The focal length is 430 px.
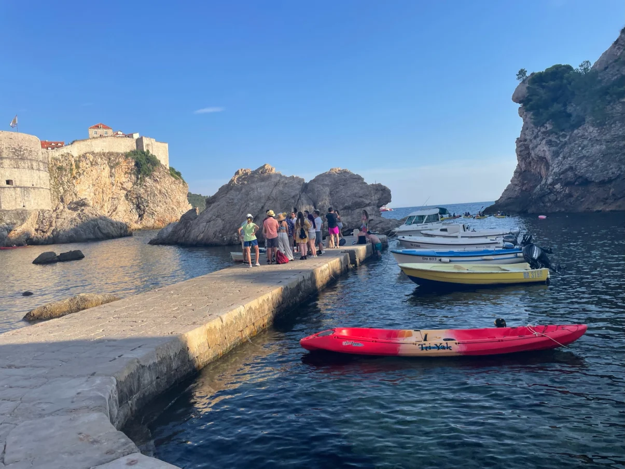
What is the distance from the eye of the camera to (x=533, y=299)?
13992 millimetres

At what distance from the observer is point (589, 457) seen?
5.44 meters

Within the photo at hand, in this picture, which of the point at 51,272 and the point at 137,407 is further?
the point at 51,272

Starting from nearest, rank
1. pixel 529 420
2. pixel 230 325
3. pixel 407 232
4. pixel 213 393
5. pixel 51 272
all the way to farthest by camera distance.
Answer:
pixel 529 420 → pixel 213 393 → pixel 230 325 → pixel 51 272 → pixel 407 232

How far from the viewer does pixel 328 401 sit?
7.34 m

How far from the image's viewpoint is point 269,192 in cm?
4103

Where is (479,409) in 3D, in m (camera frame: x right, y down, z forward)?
(2.61, 2.74, 6.80)

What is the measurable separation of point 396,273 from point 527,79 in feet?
239

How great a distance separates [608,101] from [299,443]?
77.8 metres

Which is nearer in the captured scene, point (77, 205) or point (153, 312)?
point (153, 312)

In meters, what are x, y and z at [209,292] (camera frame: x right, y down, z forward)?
(-3.03, 1.71, 12.81)

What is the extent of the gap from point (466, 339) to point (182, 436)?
588 cm

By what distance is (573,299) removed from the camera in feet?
44.2

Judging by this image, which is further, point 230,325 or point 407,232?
point 407,232

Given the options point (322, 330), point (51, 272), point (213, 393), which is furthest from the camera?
point (51, 272)

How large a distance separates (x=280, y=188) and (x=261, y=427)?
35.9 metres

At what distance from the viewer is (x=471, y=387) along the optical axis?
765cm

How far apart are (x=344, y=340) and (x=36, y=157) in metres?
77.6

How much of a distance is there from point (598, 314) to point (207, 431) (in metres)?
10.6

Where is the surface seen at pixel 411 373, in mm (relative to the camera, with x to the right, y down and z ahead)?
(1907, 2680, 8406)

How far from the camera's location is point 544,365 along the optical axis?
8.56 metres

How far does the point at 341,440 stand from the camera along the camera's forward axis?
19.9 feet

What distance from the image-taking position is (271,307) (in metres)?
12.3
